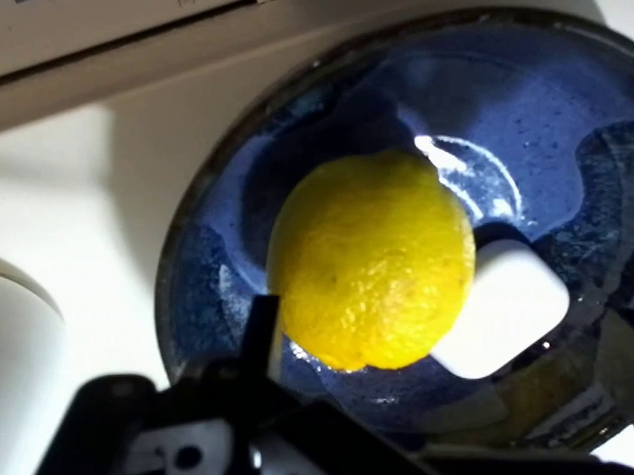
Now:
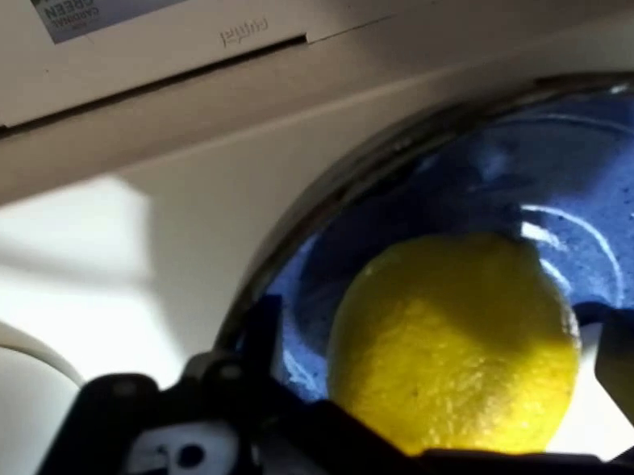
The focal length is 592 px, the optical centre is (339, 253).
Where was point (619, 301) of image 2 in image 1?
[520, 221]
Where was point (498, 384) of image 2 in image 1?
[399, 269]
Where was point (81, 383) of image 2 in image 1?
[51, 307]
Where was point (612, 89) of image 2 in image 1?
[480, 23]
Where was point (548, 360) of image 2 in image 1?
[442, 252]
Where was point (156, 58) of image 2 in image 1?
[114, 17]
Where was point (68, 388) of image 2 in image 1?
[37, 308]
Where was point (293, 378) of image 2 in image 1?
[239, 293]
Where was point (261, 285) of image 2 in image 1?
[199, 188]
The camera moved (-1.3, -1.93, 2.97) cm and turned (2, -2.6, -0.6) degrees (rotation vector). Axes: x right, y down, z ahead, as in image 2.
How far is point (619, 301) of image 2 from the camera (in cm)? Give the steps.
In image 1: (520, 221)
Lens distortion: small
Corrected for the turn = (520, 221) rotated by (-2, 2.6, 0.6) degrees = (550, 243)
Shift in x = 550 - 619 = -69 px
Pixels from centre = 550 - 339 = 211 px
Depth = (focal length · move right - pixels from centre · move ahead) / shift = (592 · (-1.3) - 211 · 2.97) / (-69) = (-769.6 - 626.67) / (-69) = -1396.27 / (-69) = 20.2 cm
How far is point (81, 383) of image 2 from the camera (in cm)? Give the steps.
In image 1: (51, 307)
Lens distortion: small
Corrected for the turn = (51, 307) rotated by (-2, 2.6, 0.6) degrees = (82, 324)
Shift in y = 324 - 383 = -59 px
Pixels from centre = 324 - 253 = 71 px
Depth = (focal length · move down - pixels from centre · move ahead) / shift = (592 · (-1.93) - 71 · 2.97) / (-59) = (-1142.56 - 210.87) / (-59) = -1353.43 / (-59) = 22.9 cm
